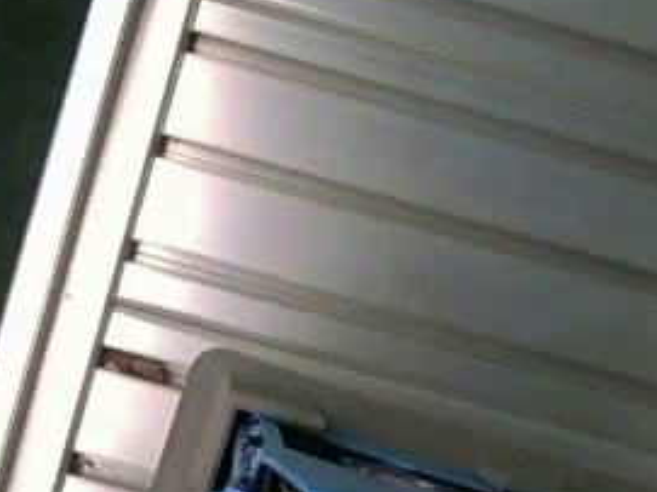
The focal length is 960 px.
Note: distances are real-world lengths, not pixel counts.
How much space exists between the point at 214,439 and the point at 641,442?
0.517ft

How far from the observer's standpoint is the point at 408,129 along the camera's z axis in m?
0.357

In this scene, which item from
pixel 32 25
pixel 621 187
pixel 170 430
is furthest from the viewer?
pixel 32 25

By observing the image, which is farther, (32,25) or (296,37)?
(32,25)

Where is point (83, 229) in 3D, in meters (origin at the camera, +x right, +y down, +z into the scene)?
(-0.090, -0.006, 0.349)

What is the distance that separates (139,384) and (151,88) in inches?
4.23

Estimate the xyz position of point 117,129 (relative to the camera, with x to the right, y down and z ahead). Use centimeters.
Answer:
(-7.8, -4.3, 35.2)

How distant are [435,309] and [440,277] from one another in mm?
12

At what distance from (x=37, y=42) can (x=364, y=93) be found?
0.914 m

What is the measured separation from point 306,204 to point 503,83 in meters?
0.086

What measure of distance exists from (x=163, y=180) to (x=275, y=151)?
0.042 meters

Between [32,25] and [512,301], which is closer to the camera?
[512,301]

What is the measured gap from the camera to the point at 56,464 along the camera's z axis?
0.339 meters

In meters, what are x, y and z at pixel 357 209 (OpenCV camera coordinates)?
(0.010, -0.013, 0.354)

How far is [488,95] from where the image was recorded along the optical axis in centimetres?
36.0

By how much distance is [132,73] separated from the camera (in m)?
0.353

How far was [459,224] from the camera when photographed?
14.05 inches

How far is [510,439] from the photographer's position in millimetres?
355

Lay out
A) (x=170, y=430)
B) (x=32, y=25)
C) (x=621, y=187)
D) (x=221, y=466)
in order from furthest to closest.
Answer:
(x=32, y=25)
(x=621, y=187)
(x=170, y=430)
(x=221, y=466)

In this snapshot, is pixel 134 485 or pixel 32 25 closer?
pixel 134 485

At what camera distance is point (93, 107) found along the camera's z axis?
346mm

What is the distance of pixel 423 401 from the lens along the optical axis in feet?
1.156

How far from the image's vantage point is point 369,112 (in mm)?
356
